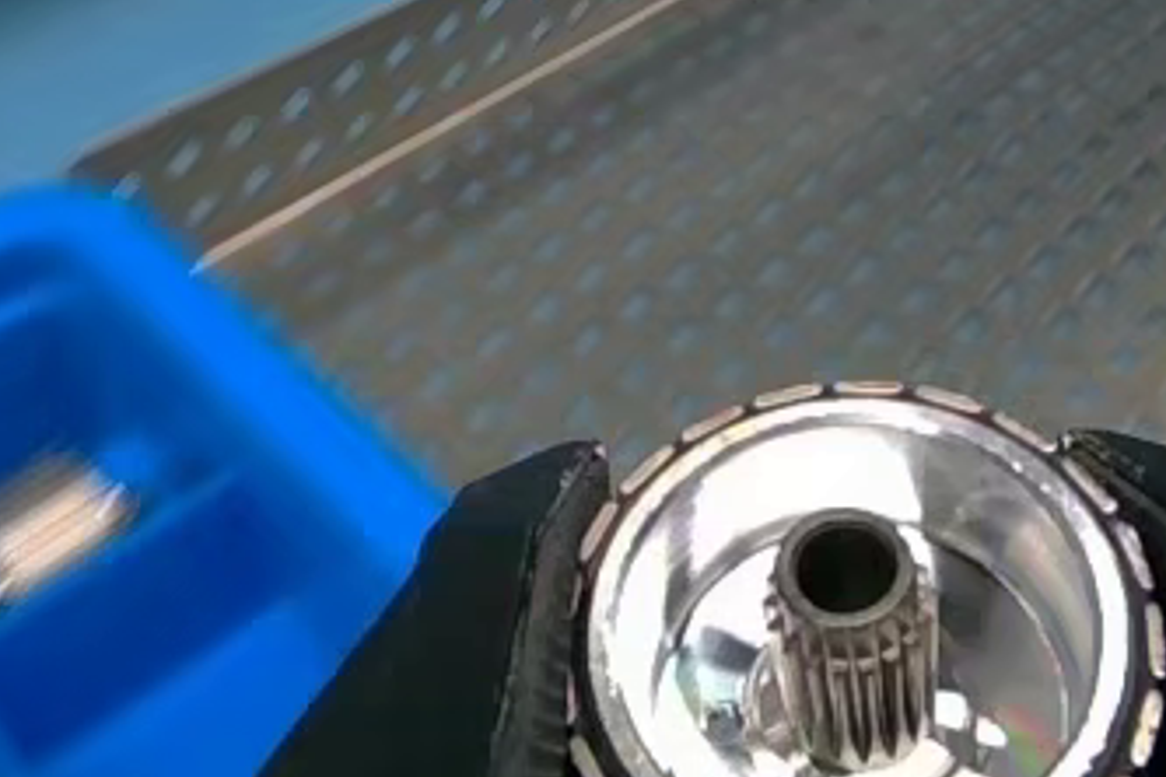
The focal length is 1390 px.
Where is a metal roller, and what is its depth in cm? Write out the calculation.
Location: (877, 652)
Edges: (575, 683), (1158, 729)
Span in pixels = √((1158 − 575)² + (729 − 683)²) = 585 px
Physical span ≈ 3.4 cm
Depth = focal length × physical span ÷ span in pixels = 1390 × 3.4 ÷ 585 = 8.1 cm
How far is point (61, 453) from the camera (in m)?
0.266
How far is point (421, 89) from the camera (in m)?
0.364
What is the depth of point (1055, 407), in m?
0.284
